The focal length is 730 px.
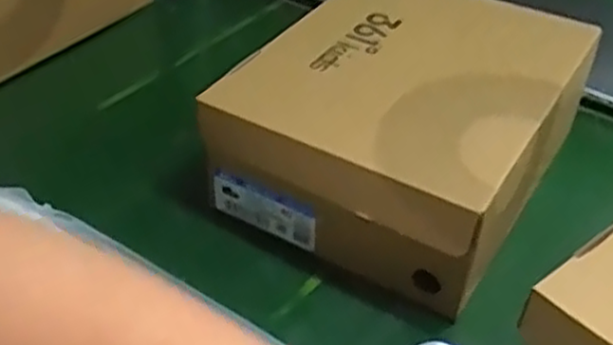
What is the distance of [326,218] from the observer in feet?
1.918

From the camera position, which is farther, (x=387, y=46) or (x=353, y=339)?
(x=387, y=46)

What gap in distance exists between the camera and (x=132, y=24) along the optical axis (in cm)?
84.3

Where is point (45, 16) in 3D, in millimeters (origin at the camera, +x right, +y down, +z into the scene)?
(-272, -162, 746)

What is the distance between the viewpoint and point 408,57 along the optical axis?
0.620 meters

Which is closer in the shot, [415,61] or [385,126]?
[385,126]

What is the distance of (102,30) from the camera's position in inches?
32.27

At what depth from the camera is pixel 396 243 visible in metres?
0.549

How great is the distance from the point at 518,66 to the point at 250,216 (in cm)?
25.4

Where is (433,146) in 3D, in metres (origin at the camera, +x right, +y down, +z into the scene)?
(0.093, -0.019, 0.540)

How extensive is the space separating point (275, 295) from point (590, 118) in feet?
1.165

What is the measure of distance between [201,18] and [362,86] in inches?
13.68

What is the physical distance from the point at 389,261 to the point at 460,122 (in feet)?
0.390

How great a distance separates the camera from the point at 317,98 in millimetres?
584

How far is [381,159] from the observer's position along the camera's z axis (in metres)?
0.543

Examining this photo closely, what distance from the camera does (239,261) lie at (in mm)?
619

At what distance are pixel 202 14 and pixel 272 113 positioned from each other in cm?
34.5

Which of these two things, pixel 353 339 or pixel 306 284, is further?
pixel 306 284

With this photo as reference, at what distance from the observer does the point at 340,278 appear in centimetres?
59.8

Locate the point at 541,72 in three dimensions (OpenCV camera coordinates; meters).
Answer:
(0.189, -0.081, 0.596)

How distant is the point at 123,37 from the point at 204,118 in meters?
0.315
